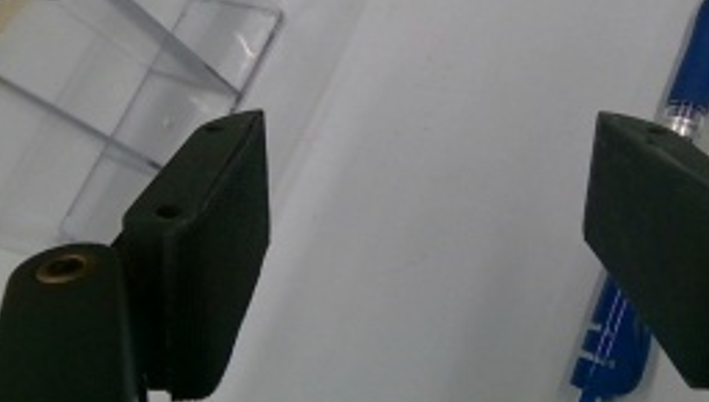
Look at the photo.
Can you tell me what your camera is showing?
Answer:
Two dark gripper fingers are open above a white surface, with a clear plastic container at the upper left and a blue pen at the right.
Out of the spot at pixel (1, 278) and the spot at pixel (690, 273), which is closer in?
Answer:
spot at pixel (690, 273)
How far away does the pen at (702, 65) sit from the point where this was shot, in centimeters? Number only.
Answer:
16.7
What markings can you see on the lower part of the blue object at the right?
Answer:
It has some white printed markings on the blue.
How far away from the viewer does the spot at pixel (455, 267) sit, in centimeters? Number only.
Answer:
18.3
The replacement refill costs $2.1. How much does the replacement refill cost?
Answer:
$2.1
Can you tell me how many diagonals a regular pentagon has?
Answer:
A regular pentagon has five diagonals.
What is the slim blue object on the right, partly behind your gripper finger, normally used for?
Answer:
Writing
